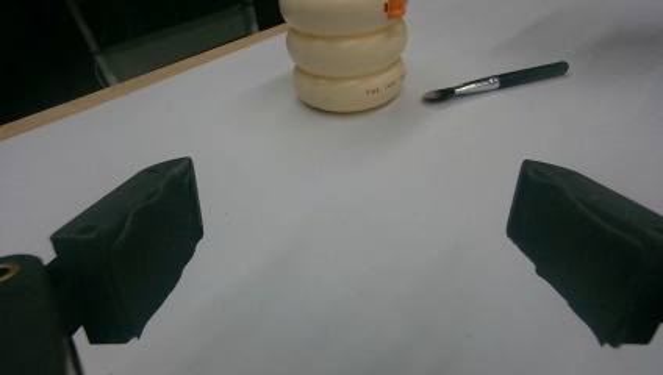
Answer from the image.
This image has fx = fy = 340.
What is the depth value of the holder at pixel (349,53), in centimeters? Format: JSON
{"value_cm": 26.0}
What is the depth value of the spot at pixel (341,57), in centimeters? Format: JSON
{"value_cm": 26.1}
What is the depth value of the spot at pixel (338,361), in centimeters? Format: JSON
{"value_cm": 14.4}
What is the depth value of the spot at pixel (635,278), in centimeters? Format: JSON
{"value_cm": 6.1}
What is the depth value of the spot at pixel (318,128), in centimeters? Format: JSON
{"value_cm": 28.8}
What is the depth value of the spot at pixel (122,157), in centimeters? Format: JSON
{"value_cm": 28.0}
